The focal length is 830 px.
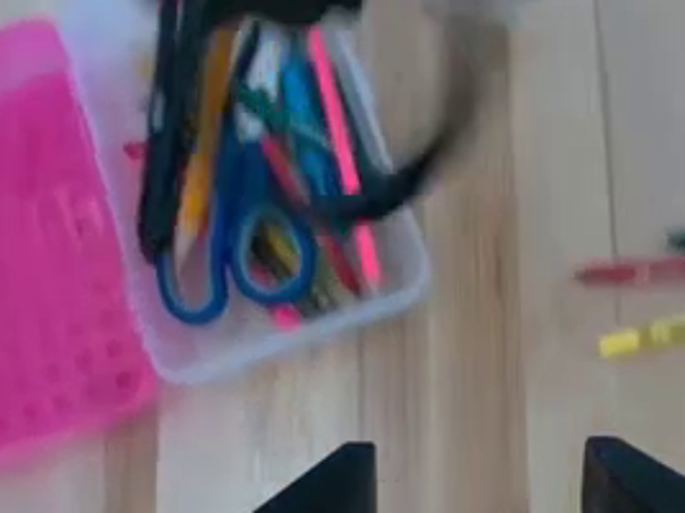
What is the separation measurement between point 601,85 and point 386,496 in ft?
0.742

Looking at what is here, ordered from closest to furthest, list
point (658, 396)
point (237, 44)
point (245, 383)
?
1. point (658, 396)
2. point (245, 383)
3. point (237, 44)

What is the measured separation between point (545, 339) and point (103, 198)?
23.5 centimetres

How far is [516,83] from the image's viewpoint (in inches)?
16.61

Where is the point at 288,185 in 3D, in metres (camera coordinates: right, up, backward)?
(-0.025, 0.033, -0.402)

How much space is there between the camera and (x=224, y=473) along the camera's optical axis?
1.279 ft

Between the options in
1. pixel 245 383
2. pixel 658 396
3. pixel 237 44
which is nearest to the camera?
pixel 658 396

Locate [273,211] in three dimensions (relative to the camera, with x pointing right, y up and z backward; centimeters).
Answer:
(-3.2, 2.0, -40.0)

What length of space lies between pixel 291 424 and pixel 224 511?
0.051 metres

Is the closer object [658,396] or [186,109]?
[658,396]

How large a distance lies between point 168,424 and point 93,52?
200 millimetres

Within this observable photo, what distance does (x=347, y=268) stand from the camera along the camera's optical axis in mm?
393

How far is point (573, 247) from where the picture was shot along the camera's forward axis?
0.390 m

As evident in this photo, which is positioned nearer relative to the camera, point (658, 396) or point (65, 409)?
point (658, 396)

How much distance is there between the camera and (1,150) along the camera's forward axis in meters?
0.465

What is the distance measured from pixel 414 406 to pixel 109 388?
149 millimetres

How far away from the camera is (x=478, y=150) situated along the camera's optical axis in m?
0.415

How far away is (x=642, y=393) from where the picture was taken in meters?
0.363

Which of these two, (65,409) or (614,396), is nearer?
(614,396)

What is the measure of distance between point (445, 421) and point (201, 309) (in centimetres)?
12.5

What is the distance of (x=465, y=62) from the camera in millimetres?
431

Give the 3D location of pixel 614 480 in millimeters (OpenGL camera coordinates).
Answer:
(30, -25, -88)

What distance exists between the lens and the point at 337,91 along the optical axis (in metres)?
0.415
